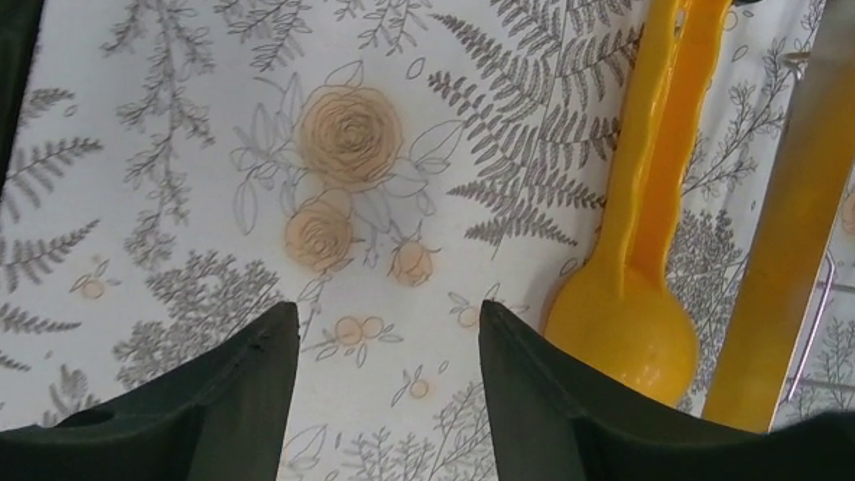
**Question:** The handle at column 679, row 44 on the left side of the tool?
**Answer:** no

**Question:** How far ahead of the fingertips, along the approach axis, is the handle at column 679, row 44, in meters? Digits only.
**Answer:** 0.106

